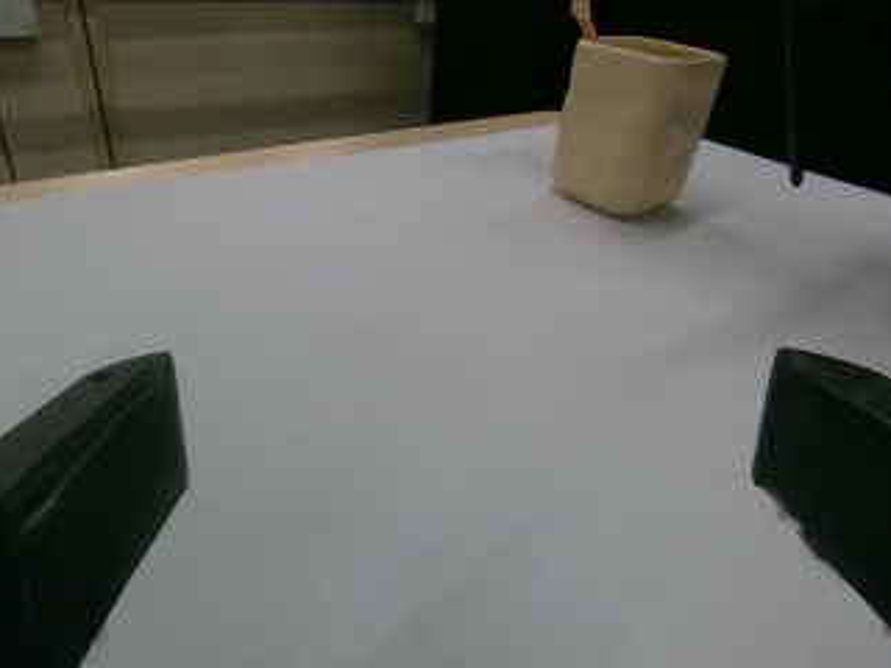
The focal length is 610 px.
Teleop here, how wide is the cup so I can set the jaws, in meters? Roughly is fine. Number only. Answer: 0.10
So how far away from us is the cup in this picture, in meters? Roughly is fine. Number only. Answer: 0.40
